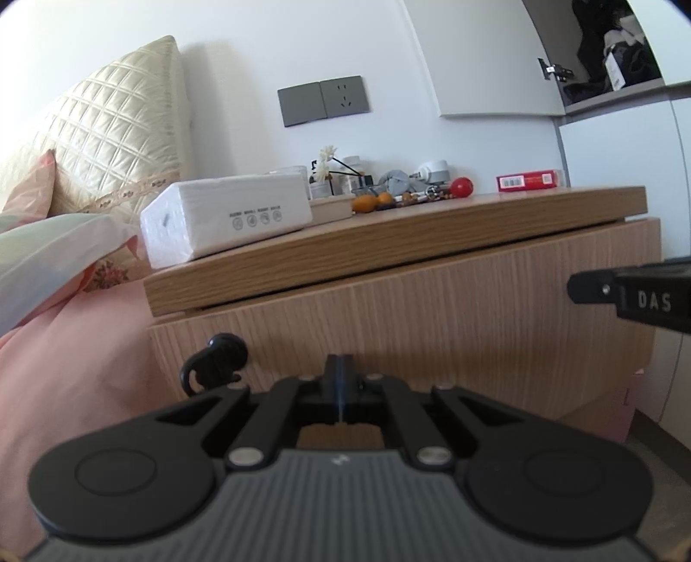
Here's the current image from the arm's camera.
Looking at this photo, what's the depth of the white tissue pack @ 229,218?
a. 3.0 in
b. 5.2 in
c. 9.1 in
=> c. 9.1 in
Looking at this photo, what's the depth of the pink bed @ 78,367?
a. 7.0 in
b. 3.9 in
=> a. 7.0 in
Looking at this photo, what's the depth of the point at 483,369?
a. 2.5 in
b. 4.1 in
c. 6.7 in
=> c. 6.7 in
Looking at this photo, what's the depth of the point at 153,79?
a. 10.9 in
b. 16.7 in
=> b. 16.7 in
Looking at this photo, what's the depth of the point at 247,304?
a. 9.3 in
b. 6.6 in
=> b. 6.6 in
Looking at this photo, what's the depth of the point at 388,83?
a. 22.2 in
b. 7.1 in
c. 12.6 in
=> a. 22.2 in
